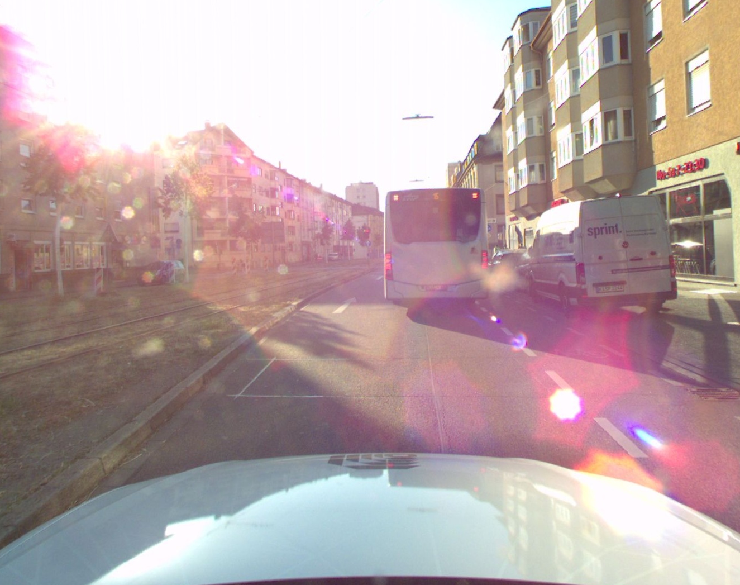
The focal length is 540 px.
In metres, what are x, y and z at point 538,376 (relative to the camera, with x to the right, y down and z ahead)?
(2.06, 0.99, 6.74)

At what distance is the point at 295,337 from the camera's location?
10155 mm

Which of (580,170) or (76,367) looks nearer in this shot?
(76,367)

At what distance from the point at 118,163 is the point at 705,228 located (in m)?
39.8

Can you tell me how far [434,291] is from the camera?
13006mm

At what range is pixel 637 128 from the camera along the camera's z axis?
749 inches

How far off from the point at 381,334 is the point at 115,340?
16.4ft

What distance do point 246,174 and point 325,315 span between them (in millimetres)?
61746

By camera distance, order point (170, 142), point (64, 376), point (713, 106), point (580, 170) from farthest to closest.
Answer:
point (170, 142)
point (580, 170)
point (713, 106)
point (64, 376)

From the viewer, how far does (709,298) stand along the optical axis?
12.9 meters

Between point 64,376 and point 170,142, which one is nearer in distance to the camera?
point 64,376

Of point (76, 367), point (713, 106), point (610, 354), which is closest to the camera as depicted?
point (76, 367)

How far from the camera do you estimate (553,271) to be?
12890mm

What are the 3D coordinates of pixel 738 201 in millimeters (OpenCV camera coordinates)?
(9333, -2294, 13657)

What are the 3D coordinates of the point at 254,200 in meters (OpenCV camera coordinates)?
(-16.29, -12.99, 75.94)

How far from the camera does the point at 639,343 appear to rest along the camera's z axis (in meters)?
8.76

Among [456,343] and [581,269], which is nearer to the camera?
[456,343]

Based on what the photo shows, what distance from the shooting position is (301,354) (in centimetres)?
846

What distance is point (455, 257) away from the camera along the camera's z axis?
12.9m

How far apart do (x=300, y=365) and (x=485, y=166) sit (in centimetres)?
5694

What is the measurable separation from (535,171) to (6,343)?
28.2 metres

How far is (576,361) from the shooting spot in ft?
24.8

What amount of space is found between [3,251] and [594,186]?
30505mm
